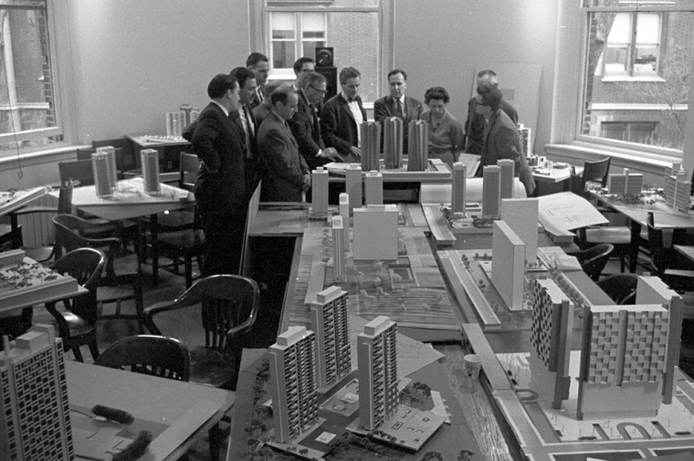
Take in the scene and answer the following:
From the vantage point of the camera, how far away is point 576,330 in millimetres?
3297

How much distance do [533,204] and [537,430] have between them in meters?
1.86

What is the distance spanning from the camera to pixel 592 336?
2.54 meters

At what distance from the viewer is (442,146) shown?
733cm

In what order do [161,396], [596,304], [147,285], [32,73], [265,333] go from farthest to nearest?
[32,73], [147,285], [265,333], [596,304], [161,396]

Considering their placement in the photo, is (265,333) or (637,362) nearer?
(637,362)

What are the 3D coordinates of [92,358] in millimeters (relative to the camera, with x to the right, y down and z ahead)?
(-1614, 811, 4984)

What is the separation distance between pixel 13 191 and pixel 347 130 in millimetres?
2957

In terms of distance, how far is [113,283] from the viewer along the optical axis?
16.8ft

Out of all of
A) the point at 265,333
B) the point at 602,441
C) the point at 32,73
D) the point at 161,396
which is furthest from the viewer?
the point at 32,73

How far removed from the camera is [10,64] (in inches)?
311

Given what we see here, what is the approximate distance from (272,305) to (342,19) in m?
4.86

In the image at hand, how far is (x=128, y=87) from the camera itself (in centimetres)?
883

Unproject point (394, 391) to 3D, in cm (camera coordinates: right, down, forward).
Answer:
(15, 52, 253)

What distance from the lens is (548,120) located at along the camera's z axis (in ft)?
29.9

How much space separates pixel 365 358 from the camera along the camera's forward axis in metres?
2.40

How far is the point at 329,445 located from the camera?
2.38 metres

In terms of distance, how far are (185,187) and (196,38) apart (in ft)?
9.01

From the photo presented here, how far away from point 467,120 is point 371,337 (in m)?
6.47

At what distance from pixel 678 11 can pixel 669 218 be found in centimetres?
338

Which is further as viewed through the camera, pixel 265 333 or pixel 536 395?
pixel 265 333

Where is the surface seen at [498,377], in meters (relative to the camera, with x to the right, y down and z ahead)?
(0.56, 0.54, 2.88)

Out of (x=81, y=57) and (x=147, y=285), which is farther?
(x=81, y=57)
